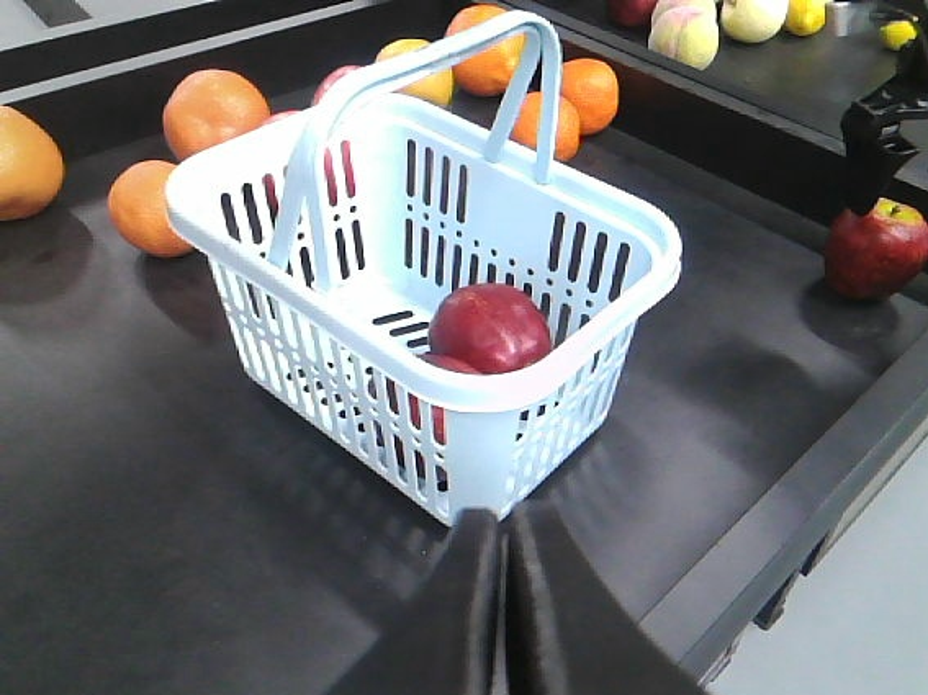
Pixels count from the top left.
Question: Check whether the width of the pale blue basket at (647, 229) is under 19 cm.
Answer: no

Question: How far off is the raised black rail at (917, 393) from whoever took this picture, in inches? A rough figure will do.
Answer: about 19 in

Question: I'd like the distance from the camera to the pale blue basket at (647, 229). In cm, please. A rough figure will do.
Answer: about 47 cm

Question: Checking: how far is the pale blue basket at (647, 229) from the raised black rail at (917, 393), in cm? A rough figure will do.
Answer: about 18 cm

